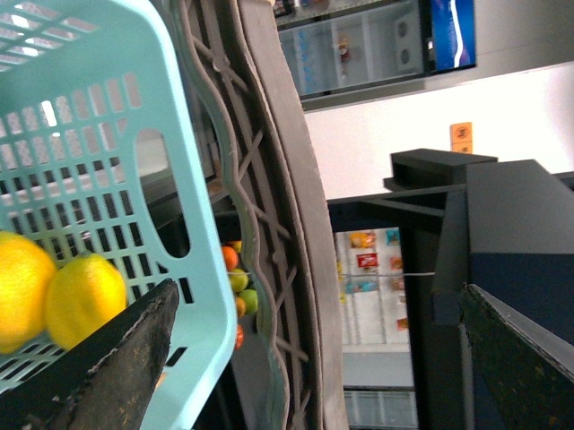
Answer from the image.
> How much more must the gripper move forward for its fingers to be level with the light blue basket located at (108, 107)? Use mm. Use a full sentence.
Along the tool axis, the light blue basket located at (108, 107) sits beyond the tool tip by 210mm.
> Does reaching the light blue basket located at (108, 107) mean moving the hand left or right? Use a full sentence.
Compared with the jaws, the light blue basket located at (108, 107) is off to the left.
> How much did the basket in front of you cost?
I can't tell the basket's price from this photo.
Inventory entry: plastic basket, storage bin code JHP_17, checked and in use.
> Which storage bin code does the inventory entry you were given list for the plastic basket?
The inventory entry lists storage bin code JHP_17.
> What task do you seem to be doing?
Handling fruit in a basket
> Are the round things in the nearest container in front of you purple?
No, the round things in the nearest container are yellow, not purple.
